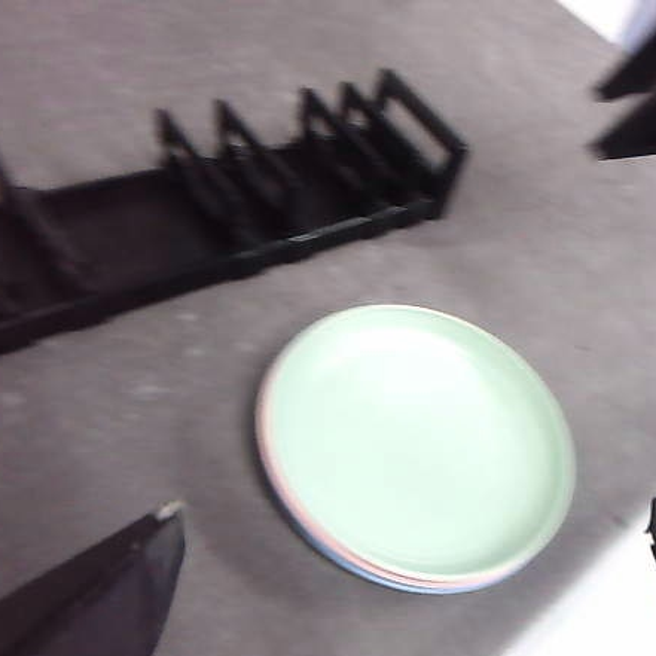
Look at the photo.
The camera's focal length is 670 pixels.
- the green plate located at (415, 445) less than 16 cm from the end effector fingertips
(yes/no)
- No
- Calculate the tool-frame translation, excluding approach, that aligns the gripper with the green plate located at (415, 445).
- 0.3 cm left / 15.1 cm down
